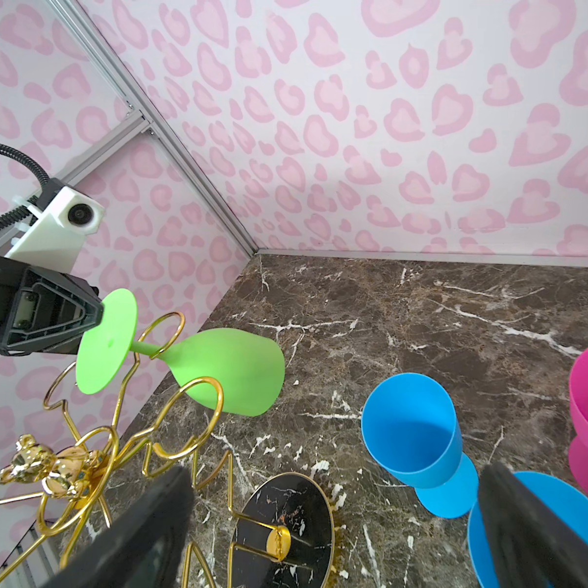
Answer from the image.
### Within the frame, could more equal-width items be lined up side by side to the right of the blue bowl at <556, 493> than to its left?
no

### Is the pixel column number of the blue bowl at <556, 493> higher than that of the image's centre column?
yes

